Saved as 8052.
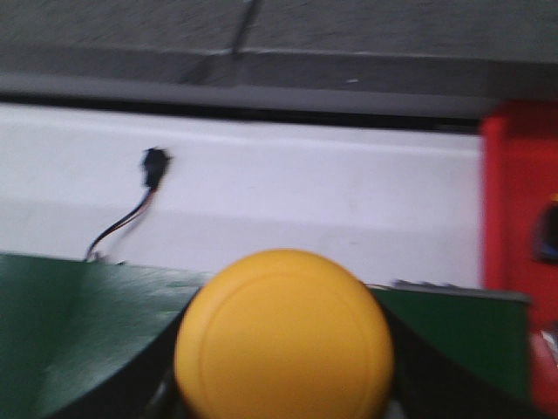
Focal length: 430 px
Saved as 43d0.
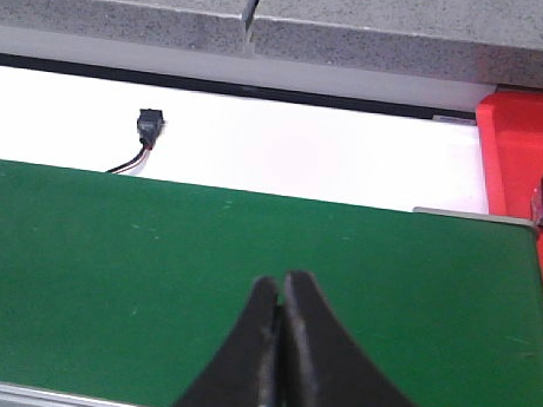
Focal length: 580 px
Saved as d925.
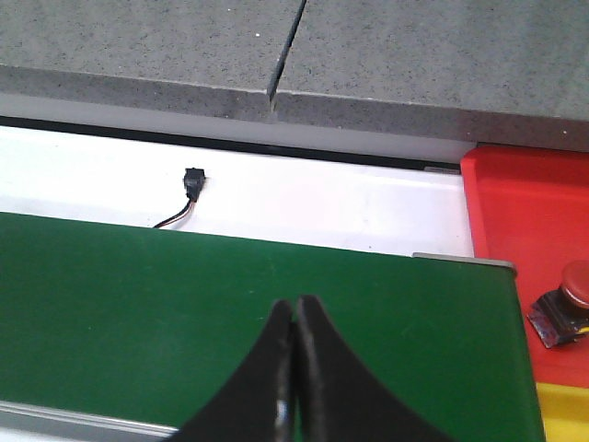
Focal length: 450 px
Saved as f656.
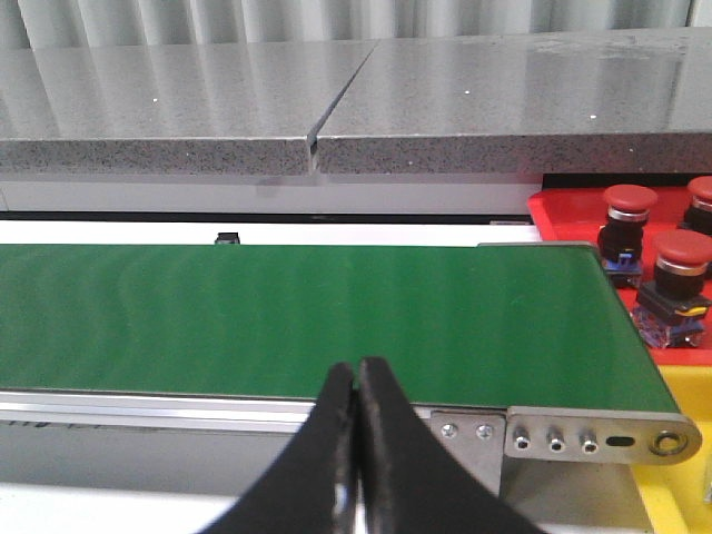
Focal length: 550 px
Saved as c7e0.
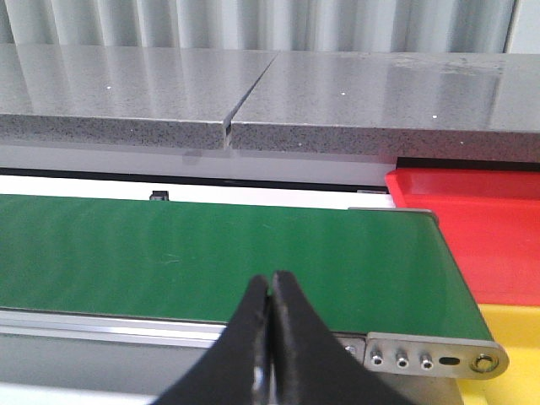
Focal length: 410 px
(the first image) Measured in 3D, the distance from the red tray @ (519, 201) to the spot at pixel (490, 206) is 49 millimetres.
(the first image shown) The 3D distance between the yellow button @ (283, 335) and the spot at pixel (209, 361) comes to 14 millimetres.
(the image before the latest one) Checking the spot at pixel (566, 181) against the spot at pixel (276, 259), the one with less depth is the spot at pixel (276, 259).
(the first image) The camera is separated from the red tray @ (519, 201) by 347 millimetres.
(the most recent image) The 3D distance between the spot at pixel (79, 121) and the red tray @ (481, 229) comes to 517 millimetres.
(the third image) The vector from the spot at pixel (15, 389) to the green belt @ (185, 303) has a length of 118 millimetres.
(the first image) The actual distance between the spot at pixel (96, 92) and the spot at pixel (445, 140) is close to 348 millimetres.
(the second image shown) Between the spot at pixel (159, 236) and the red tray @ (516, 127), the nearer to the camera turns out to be the spot at pixel (159, 236).
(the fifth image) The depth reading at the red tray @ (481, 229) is 483 millimetres.
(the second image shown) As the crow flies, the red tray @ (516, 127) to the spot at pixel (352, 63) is 161 millimetres.
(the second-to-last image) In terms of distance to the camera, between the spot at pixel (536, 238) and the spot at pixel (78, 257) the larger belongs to the spot at pixel (536, 238).
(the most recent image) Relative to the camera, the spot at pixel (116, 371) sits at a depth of 286 millimetres.
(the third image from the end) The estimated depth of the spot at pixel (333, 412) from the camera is 67 millimetres.
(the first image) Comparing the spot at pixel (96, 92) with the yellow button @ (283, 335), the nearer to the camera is the yellow button @ (283, 335).
